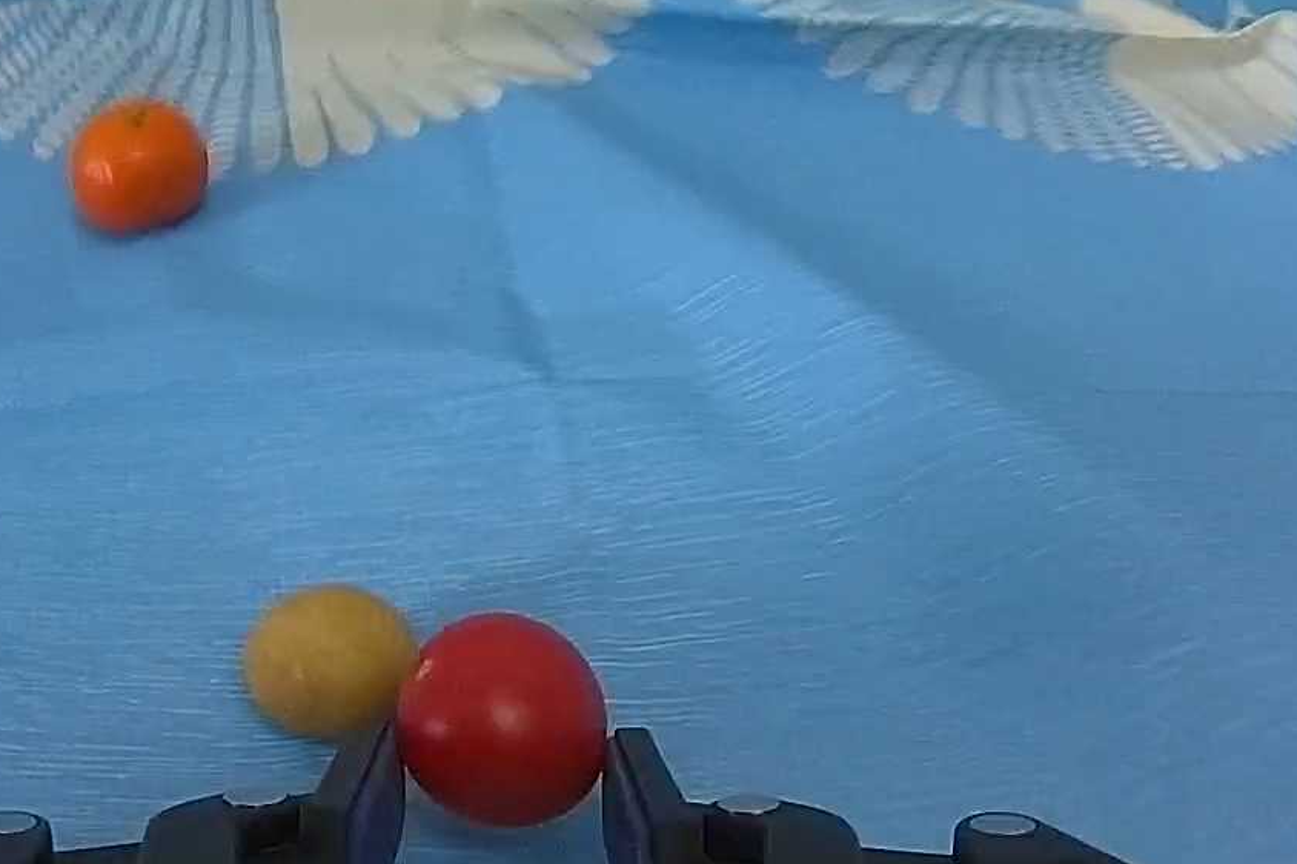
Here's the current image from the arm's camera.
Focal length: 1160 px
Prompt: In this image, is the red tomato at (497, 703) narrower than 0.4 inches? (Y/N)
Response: N.

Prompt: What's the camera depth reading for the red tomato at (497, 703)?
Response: About 4.9 inches.

